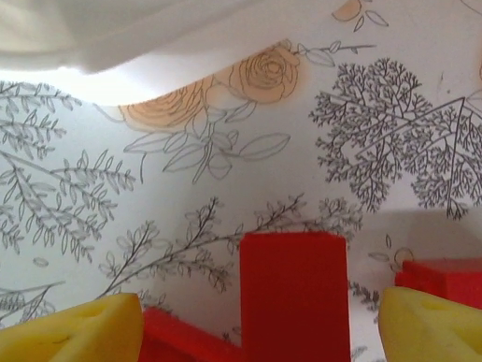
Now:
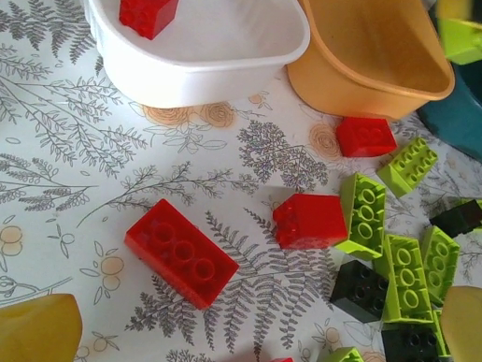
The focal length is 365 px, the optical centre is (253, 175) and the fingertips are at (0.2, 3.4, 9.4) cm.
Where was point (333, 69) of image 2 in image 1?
out of view
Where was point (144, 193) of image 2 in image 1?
[141, 280]
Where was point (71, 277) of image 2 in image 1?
out of view
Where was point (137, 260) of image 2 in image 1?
out of view
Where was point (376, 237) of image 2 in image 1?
out of view
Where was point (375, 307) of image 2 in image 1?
out of view
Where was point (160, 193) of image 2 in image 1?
[169, 274]
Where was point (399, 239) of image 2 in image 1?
out of view
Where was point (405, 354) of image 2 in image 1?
out of view
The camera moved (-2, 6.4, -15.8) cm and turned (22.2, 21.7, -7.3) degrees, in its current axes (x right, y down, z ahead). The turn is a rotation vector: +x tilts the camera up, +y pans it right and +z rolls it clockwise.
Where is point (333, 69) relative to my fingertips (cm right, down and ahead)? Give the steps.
Match in image 1: out of view, so can't triangulate
Depth ≈ 29.1 cm
Right of the camera = (x − centre x) × depth / focal length = (333 − 253) × 29.1 / 365 = 6.4 cm
Down from the camera = (y − centre y) × depth / focal length = (69 − 175) × 29.1 / 365 = -8.5 cm
Offset = (right, down, depth) − fingertips = (6.4, -8.5, 29.1) − (0.2, 3.4, 9.4) = (6.2, -11.9, 19.7) cm
Between the fingers? no
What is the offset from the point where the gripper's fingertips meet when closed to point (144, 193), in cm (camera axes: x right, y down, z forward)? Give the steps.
Match in image 1: (141, 280)
Lens distortion: small
With the camera's turn undone = (141, 280) rotated by (-22.2, -21.7, 7.3) degrees = (-134, 488)
Shift in y = 488 − 193 = 295 px
Pixels from centre = 488 − 175 = 313 px
Depth = (focal length × move down − pixels from centre × move ahead) / shift = (365 × 6.4 − 313 × (-15.8)) / 295 = (2336 − (-4945.4)) / 295 = 7281.4 / 295 = 24.7 cm
Right of the camera = (x − centre x) × depth / focal length = (144 − 253) × 24.7 / 365 = -7.4 cm
Down from the camera = (y − centre y) × depth / focal length = (193 − 175) × 24.7 / 365 = 1.2 cm
Offset = (right, down, depth) − fingertips = (-7.4, 1.2, 24.7) − (0.2, 3.4, 9.4) = (-7.6, -2.2, 15.3) cm
Between the fingers? no
